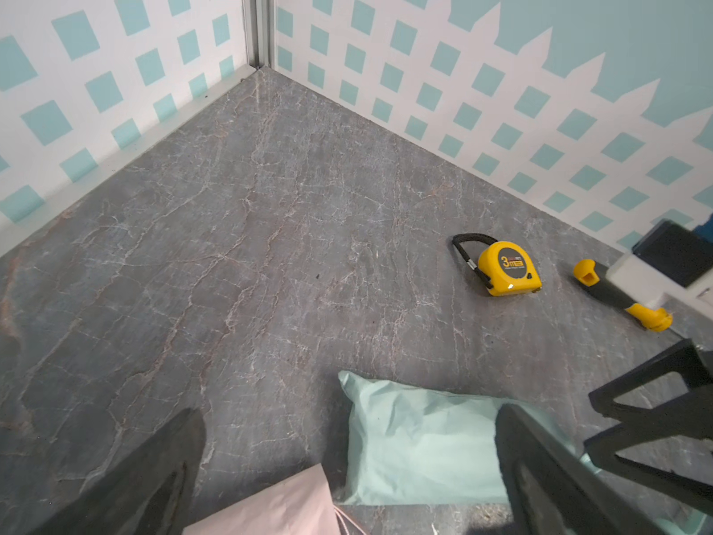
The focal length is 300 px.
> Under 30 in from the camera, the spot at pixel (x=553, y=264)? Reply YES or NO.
YES
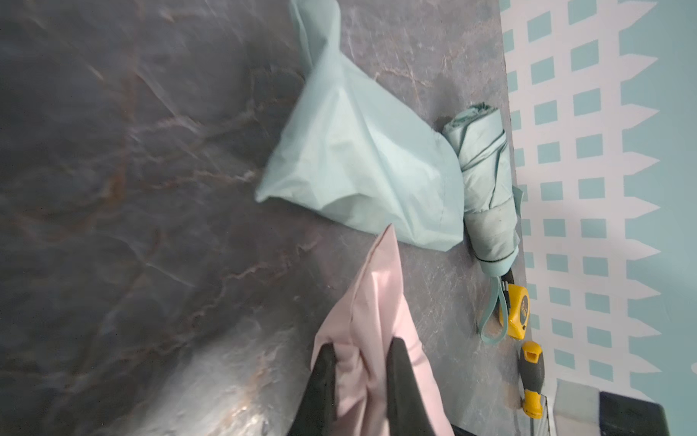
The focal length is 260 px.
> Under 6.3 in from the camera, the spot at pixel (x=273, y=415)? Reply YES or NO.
YES
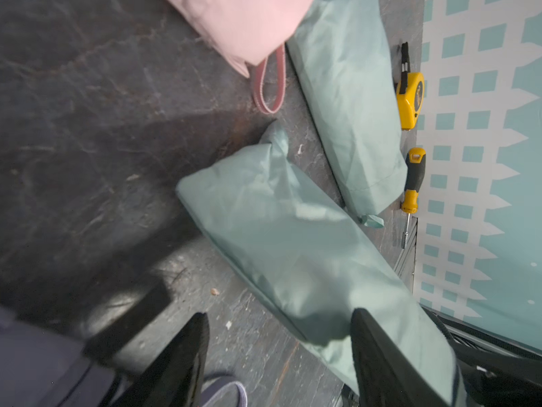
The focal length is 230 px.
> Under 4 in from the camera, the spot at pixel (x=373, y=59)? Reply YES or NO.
NO
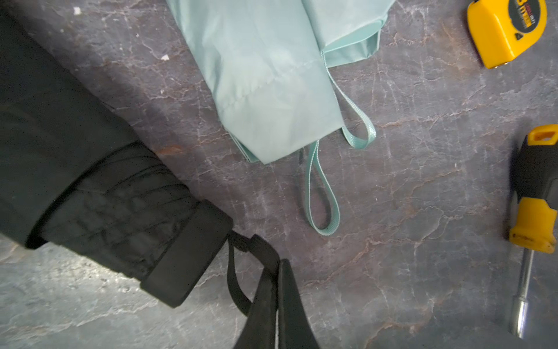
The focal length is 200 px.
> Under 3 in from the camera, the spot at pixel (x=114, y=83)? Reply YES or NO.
NO
